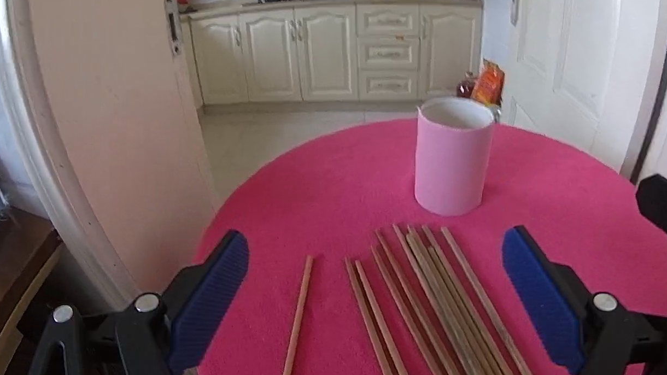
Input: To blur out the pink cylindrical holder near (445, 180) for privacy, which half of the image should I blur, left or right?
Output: Right.
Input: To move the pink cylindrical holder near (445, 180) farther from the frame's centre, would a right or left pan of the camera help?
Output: Left.
